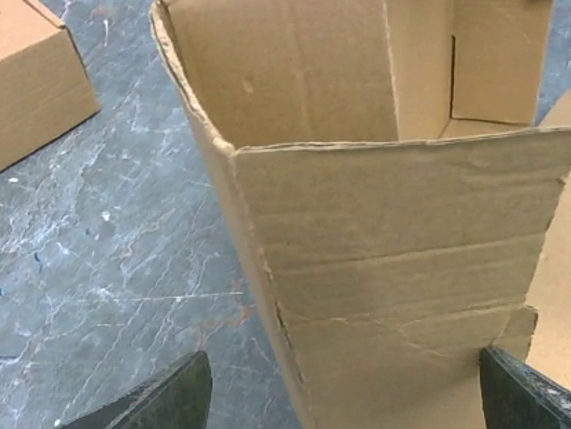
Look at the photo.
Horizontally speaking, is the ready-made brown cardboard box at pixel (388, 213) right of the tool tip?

Yes.

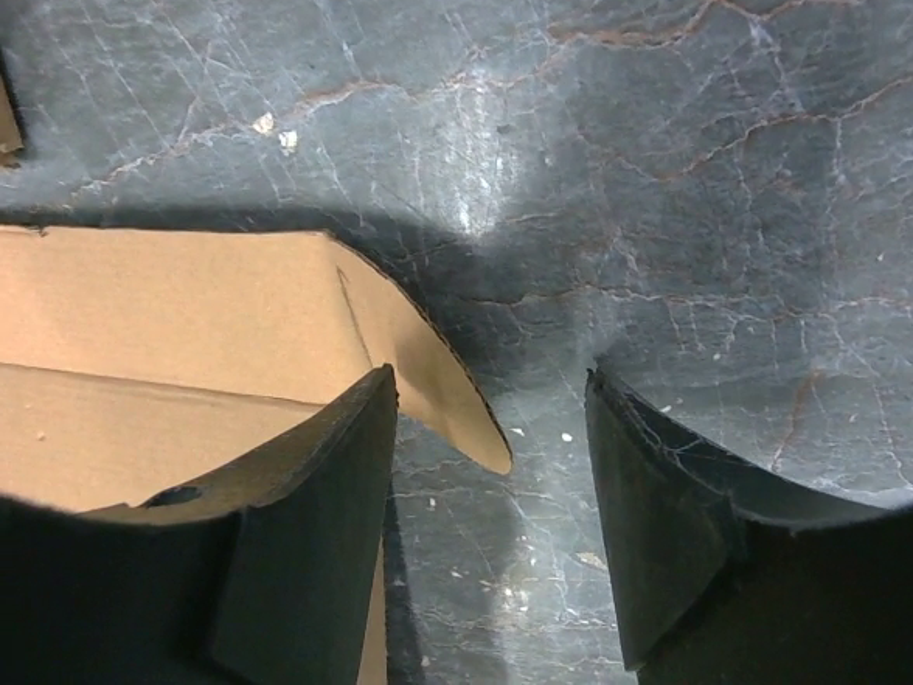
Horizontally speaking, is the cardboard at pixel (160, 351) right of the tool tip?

No.

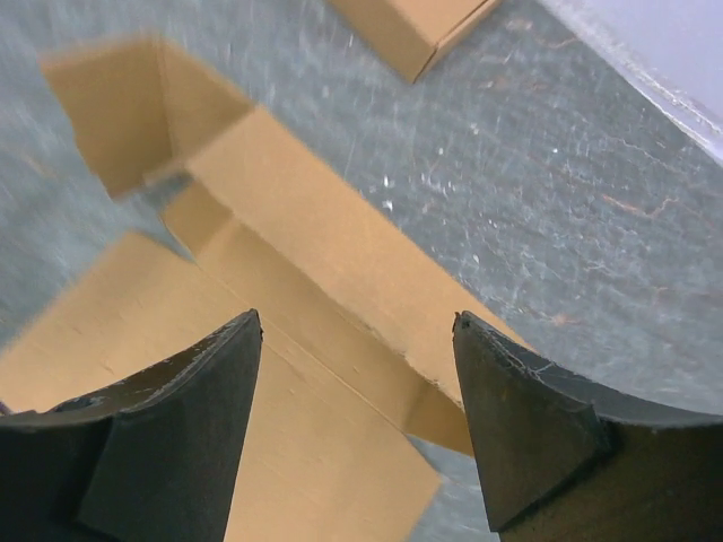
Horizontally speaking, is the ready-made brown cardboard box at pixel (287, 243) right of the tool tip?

No.

